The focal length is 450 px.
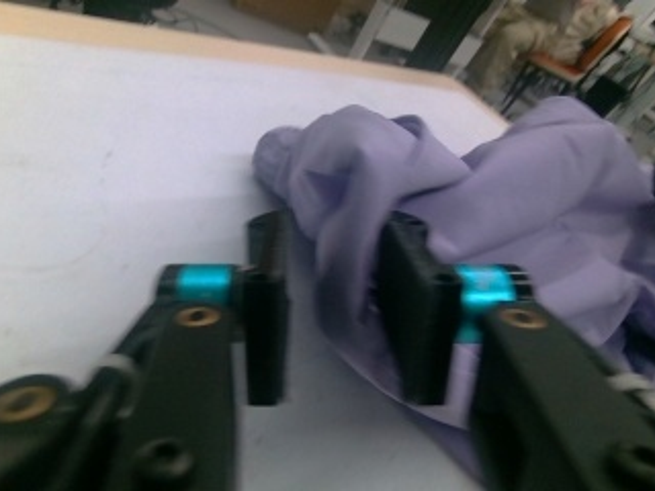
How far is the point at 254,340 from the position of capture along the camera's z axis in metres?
0.08

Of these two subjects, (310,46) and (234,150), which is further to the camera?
(310,46)

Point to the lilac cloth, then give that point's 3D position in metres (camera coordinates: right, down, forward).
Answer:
[525, 193], at (0.075, -0.020, 0.174)

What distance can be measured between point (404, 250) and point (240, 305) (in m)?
0.04

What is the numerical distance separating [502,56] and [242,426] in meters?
2.96

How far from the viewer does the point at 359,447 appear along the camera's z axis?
143 mm

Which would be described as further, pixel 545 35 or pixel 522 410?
pixel 545 35

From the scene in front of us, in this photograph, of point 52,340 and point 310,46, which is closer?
point 52,340

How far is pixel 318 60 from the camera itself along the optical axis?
1.235ft

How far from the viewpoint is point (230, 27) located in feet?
6.64

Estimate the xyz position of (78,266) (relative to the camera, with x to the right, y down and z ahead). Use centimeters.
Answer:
(-8.1, 0.7, 13.8)

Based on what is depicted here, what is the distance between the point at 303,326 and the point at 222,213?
6.1 cm

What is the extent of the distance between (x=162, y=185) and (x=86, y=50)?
107 mm

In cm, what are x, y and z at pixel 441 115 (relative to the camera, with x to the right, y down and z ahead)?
(10.5, -12.2, 42.3)

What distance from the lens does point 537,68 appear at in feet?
9.66

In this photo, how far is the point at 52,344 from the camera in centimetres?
11.8

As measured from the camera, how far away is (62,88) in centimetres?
19.5

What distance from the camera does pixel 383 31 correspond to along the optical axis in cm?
207.9
